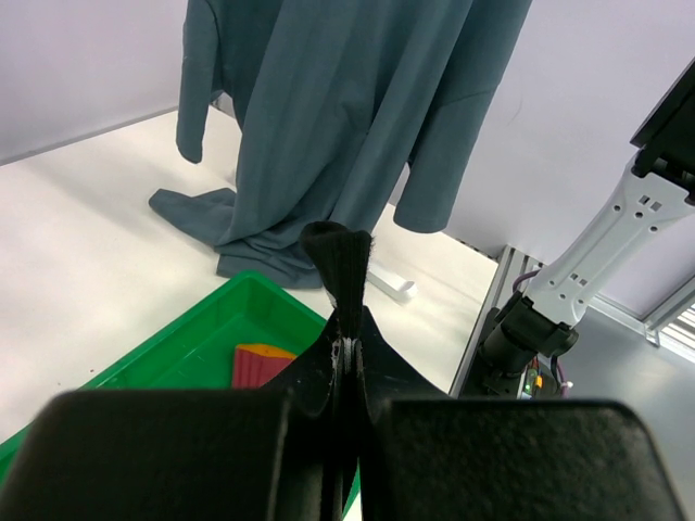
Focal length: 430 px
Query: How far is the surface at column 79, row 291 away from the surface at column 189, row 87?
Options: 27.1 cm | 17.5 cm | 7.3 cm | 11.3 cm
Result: 27.1 cm
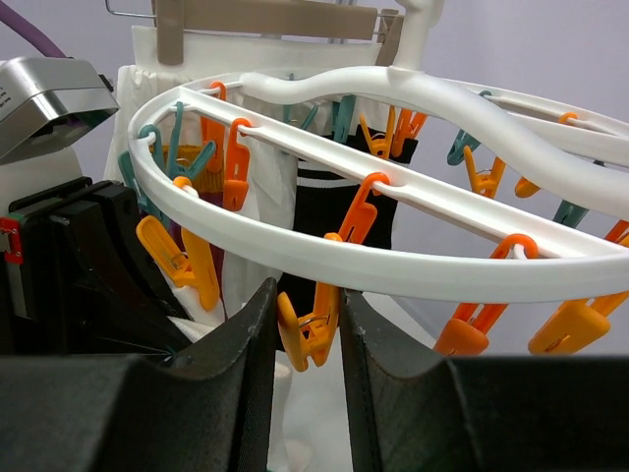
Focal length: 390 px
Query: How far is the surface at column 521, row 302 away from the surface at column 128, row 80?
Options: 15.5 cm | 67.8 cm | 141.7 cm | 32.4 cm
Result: 32.4 cm
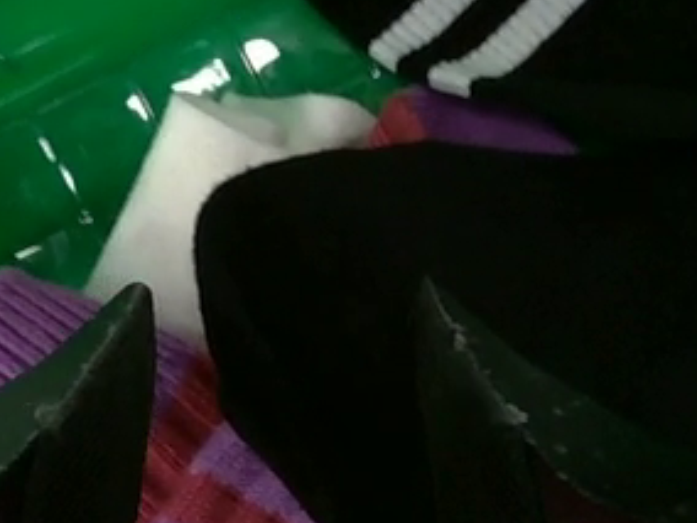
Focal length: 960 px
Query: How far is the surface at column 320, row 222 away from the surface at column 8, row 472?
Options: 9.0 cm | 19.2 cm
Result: 9.0 cm
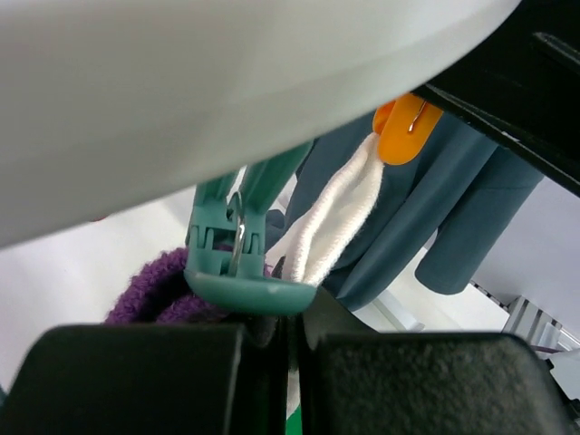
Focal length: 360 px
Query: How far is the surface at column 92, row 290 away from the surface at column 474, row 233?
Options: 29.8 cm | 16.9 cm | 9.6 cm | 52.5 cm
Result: 52.5 cm
